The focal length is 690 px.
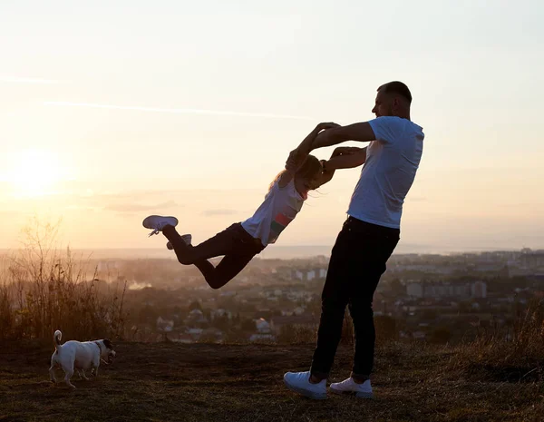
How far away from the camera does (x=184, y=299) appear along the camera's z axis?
21391mm

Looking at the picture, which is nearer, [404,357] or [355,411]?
[355,411]

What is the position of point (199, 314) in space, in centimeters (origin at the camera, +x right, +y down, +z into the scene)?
(-162, 232, 1555)

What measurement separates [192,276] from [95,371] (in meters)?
22.1

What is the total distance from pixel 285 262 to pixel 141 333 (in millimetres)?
41602

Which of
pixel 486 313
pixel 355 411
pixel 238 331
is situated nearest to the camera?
pixel 355 411

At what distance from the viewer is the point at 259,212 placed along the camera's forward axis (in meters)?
5.88

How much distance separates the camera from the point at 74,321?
28.3ft

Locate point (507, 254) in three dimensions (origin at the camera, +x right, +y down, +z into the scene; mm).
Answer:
(18051, 3339, 53094)

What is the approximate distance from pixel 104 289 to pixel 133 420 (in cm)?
541

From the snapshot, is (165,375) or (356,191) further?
(165,375)

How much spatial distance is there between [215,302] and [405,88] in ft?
53.3

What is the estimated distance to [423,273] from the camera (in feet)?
121

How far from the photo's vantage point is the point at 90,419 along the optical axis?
4336 mm

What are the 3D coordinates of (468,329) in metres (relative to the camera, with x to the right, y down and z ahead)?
(2.54, 1.54, 8.97)

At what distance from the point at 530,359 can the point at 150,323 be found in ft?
25.9

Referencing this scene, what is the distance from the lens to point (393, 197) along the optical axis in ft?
15.6

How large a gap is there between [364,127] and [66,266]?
19.2 ft

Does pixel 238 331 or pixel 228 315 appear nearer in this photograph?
pixel 238 331

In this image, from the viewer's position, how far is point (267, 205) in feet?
19.0

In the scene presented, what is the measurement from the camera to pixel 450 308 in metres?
16.4

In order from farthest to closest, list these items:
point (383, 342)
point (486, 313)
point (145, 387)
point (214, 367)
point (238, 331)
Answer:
point (238, 331), point (486, 313), point (383, 342), point (214, 367), point (145, 387)

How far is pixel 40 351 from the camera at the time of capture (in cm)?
780
